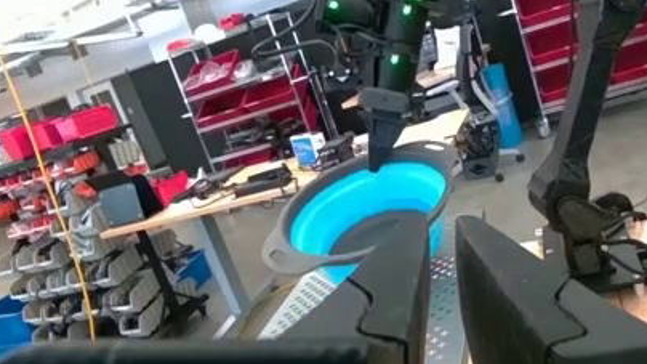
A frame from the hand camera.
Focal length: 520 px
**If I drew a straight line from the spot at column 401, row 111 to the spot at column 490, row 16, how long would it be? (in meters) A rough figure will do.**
~3.72 m

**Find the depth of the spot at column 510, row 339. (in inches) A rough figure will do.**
~3 in

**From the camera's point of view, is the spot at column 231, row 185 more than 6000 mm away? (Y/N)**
N

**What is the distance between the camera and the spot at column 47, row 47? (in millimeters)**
~5092 mm

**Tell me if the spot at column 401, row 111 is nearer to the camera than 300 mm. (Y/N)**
N

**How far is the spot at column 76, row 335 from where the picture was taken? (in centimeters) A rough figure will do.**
~314 cm

